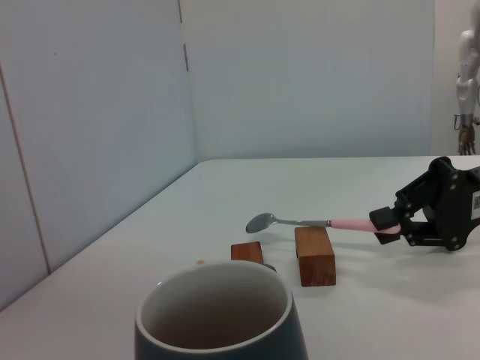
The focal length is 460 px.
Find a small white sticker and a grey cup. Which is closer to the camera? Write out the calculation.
Small white sticker: pixel (475, 198), depth ≈ 38.8 cm
Grey cup: pixel (230, 310), depth ≈ 25.4 cm
Compare the depths: 25.4 < 38.8
Closer to the camera: grey cup
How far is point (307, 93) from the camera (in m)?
0.743
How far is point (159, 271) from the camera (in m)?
0.445
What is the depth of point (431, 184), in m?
0.389
